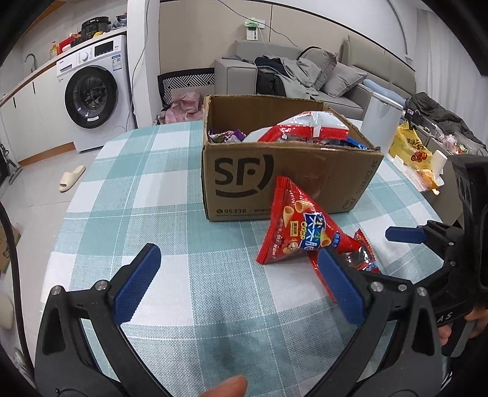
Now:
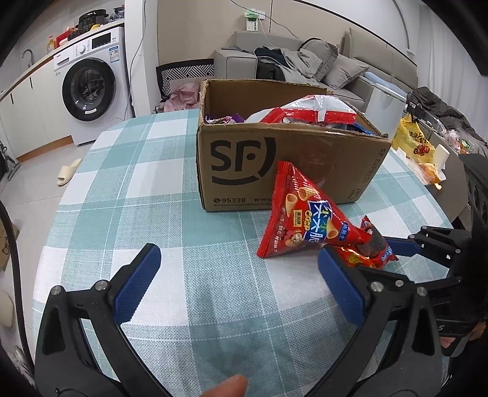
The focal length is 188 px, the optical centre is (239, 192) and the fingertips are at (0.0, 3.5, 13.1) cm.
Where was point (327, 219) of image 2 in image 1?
[321, 229]
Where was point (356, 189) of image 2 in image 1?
[350, 199]
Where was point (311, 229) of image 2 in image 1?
[306, 238]
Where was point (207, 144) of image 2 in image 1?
[212, 161]
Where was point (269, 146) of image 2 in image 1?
[267, 162]
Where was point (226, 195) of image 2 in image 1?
[228, 206]
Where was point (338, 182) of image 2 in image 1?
[332, 193]
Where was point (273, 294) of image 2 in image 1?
[271, 296]
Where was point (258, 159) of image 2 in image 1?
[257, 174]
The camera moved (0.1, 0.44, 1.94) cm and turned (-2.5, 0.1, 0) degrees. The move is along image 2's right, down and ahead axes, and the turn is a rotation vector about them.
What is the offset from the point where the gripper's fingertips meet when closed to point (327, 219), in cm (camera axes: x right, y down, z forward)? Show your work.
In image 1: (321, 229)
Lens distortion: small
Corrected for the turn = (321, 229) rotated by (2.5, -0.1, 0) degrees = (320, 221)
Parallax in x = 320 - 327 = -7 px, too small to triangulate
Estimated depth ≈ 16.7 cm
Right of the camera ≈ 8.6 cm
Down from the camera ≈ 2.6 cm
Offset = (right, down, depth) - fingertips = (8.6, 2.6, 16.7) - (0.0, 3.5, 13.1) = (8.6, -0.9, 3.6) cm
Between the fingers? no
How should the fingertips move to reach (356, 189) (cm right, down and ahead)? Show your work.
In image 1: (350, 199)
Lens distortion: too large to triangulate
Estimated depth ≈ 24.1 cm
Right of the camera ≈ 17.4 cm
Down from the camera ≈ -0.4 cm
Offset = (right, down, depth) - fingertips = (17.4, -0.4, 24.1) - (0.0, 3.5, 13.1) = (17.4, -3.9, 11.0) cm
Between the fingers? no
